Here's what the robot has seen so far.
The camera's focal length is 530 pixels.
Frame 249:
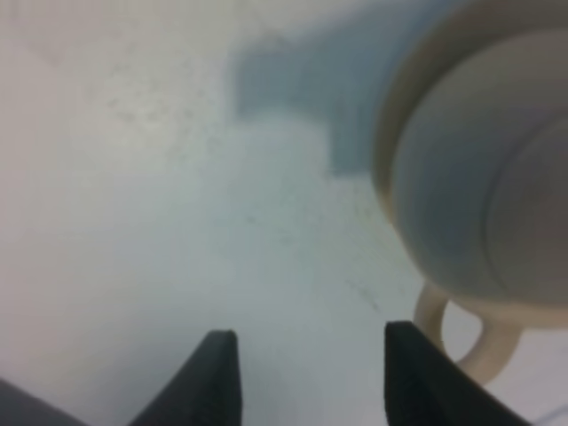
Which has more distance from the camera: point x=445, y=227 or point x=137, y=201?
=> Point x=137, y=201
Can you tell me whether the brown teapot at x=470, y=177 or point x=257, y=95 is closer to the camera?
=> The brown teapot at x=470, y=177
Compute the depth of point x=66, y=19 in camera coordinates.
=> Roughly 179 mm
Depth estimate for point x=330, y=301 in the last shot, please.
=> Roughly 221 mm
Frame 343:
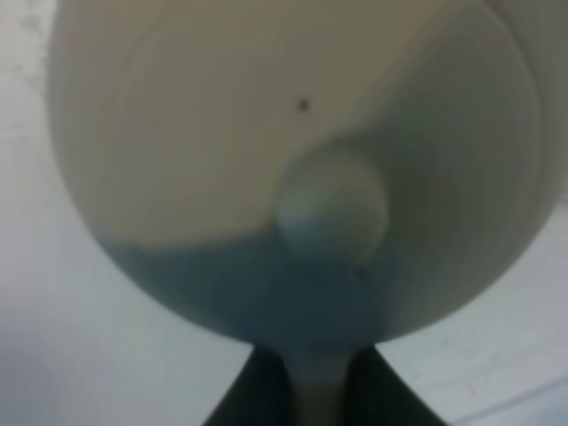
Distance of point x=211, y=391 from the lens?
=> Roughly 194 mm
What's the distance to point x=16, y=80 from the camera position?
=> Roughly 129 mm
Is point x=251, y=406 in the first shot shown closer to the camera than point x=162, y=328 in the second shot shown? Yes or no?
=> No
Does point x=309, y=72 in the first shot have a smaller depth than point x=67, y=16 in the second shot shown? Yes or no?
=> No
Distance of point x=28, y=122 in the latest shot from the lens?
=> Roughly 136 mm
